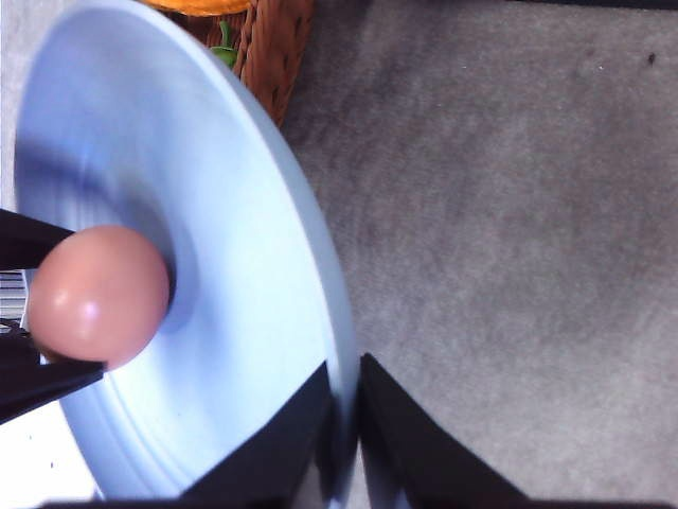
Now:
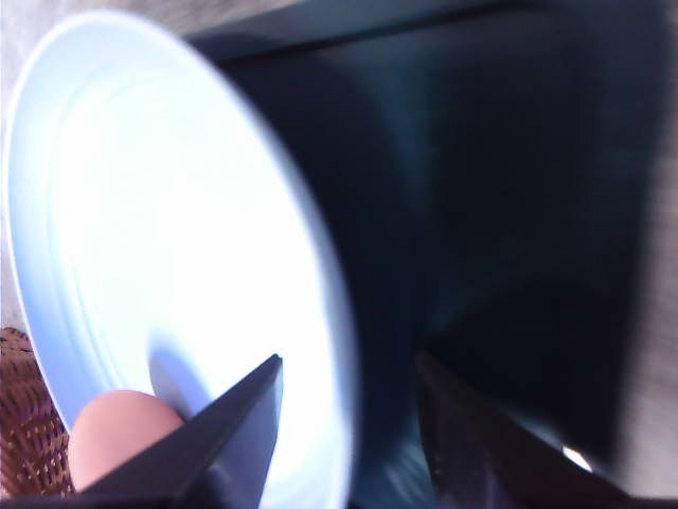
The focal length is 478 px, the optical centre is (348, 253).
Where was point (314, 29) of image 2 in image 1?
out of view
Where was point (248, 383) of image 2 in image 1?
on the gripper
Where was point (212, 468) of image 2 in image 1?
on the gripper
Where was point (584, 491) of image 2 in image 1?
on the gripper
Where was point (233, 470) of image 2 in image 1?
on the gripper
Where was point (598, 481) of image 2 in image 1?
on the gripper
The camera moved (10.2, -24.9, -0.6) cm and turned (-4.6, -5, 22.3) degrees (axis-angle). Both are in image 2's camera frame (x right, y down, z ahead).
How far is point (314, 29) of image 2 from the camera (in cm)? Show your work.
Match in image 1: out of view, so can't triangulate
Depth ≈ 11.8 cm
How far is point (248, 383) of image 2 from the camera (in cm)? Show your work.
Match in image 1: it moves with the camera, so can't triangulate
Depth ≈ 10.5 cm
